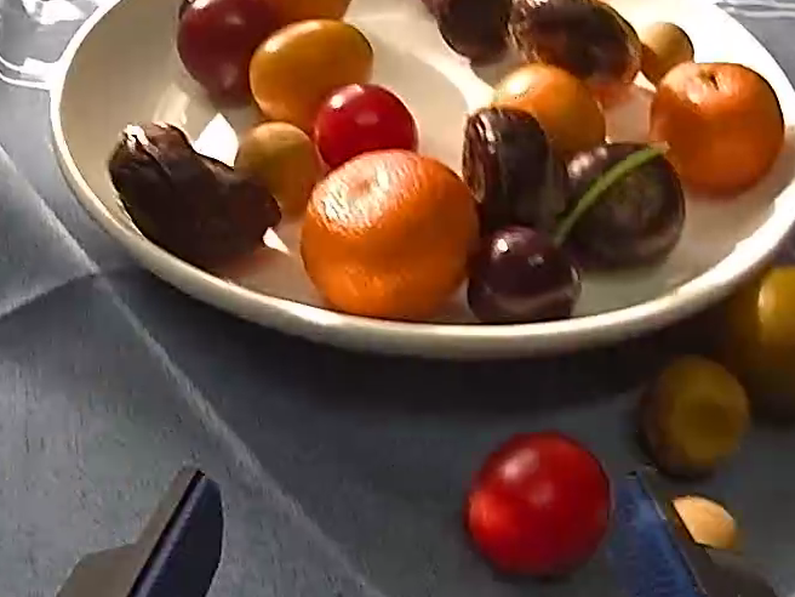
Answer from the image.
1. Judging by the photo, is the red fruit near (536, 502) more to the left or more to the right than the smaller olive fruit near (693, 414)?
left
2. Which direction, right or left, would a robot push the red fruit near (536, 502) to get it to the yellow-green fruit near (788, 339)?
right
3. Considering only the image's vertical axis, to reach the red fruit near (536, 502), which way does the yellow-green fruit near (788, 339) need to move?
down
4. Does the red fruit near (536, 502) have a width above 6.2 centimeters? Answer yes or no.
no
